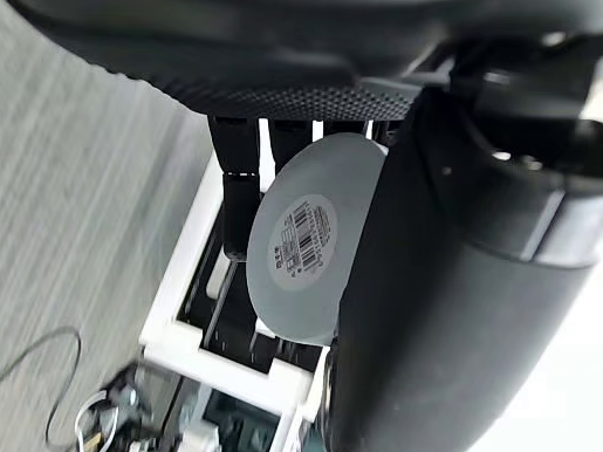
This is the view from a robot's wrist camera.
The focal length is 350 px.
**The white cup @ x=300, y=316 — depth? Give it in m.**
The white cup @ x=300, y=316 sits about 0.103 m away.

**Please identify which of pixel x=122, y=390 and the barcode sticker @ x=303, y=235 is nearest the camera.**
The barcode sticker @ x=303, y=235 is nearer the lens.

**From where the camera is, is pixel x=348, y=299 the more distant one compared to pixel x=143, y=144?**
no

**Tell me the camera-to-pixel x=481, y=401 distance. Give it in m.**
I'd say 0.054 m.

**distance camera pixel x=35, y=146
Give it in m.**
It's about 0.835 m away.

